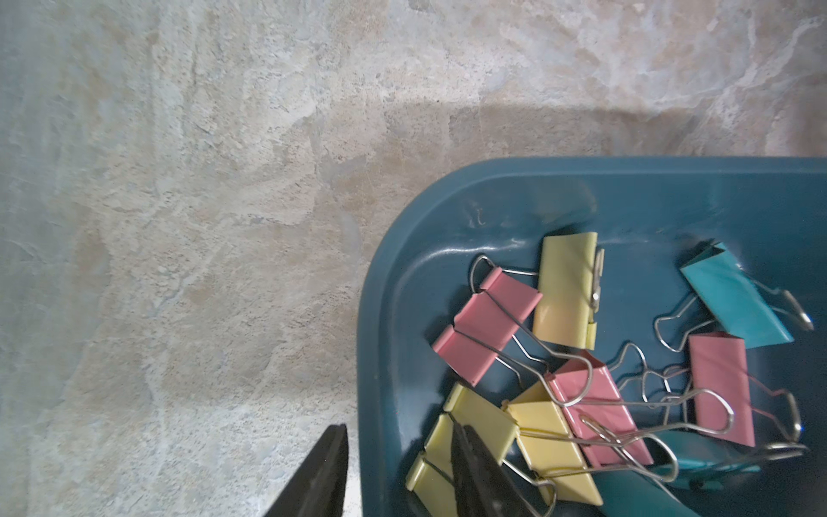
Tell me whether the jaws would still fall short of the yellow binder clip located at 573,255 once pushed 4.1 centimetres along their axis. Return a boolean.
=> true
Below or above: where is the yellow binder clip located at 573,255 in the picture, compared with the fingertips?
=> above
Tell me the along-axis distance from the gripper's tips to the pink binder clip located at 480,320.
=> 4.6 centimetres
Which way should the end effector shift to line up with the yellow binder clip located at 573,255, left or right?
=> right
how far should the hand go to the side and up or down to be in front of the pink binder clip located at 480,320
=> right by 3.4 centimetres; up by 0.5 centimetres
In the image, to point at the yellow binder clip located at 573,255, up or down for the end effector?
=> up
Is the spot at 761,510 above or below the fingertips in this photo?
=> below
